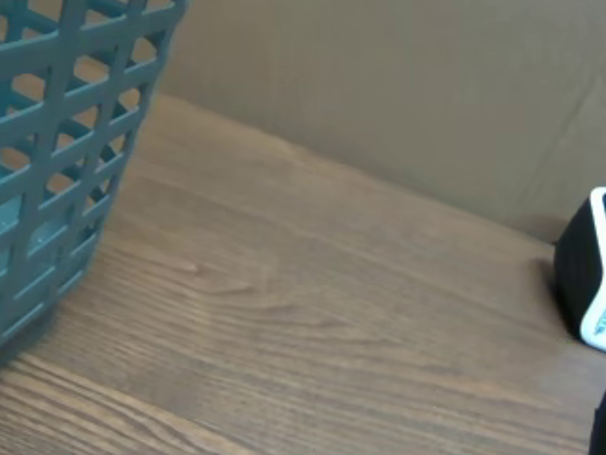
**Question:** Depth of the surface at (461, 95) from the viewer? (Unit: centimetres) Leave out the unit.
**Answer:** 59.6

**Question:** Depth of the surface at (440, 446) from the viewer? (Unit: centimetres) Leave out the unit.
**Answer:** 35.1

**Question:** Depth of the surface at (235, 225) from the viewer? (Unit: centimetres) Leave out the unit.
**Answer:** 46.3

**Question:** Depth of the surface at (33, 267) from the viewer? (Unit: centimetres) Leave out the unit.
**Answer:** 23.2

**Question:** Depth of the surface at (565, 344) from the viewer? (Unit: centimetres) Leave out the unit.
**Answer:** 48.8

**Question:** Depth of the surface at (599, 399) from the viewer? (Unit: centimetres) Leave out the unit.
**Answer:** 44.1

